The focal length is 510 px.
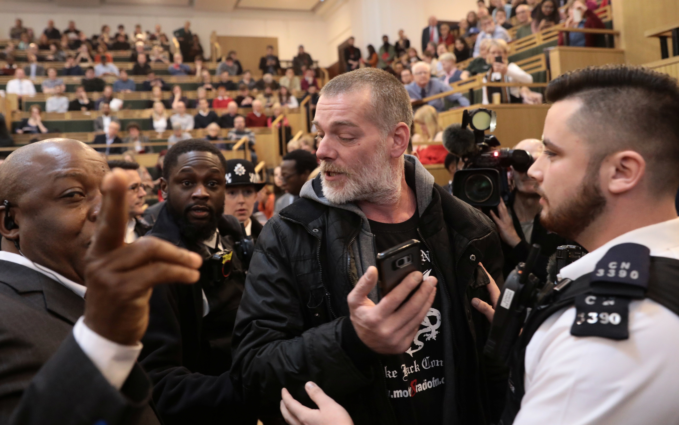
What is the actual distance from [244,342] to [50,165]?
69 centimetres

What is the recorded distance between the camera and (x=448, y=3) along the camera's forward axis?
14484mm

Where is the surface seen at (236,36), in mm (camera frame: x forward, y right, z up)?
(17062, -3475, 5937)

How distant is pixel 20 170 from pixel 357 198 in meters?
0.92

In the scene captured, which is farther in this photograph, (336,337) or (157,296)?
(157,296)

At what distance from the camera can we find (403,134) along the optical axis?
1.72 meters

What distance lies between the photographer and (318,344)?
1.29m

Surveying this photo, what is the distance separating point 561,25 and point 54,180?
8015 mm

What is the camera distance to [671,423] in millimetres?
856

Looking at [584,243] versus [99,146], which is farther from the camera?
[99,146]

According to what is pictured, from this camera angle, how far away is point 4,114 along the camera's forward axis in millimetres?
10648

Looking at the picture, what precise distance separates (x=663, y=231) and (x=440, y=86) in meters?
6.81

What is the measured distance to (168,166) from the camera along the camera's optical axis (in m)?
2.48

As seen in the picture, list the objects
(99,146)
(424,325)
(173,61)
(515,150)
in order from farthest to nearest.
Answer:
(173,61) → (99,146) → (515,150) → (424,325)

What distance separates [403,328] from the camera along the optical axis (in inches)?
47.1

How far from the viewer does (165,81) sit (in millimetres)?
13852

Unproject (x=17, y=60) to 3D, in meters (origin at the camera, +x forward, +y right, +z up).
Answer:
(13.83, -8.79, 4.16)

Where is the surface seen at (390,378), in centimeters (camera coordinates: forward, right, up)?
(143, 14, -47)

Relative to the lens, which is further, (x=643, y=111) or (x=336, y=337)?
(x=336, y=337)

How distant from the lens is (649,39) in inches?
271

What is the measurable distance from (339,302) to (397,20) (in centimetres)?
1361

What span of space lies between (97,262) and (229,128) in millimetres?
10750

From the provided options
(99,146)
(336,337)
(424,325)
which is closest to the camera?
(336,337)
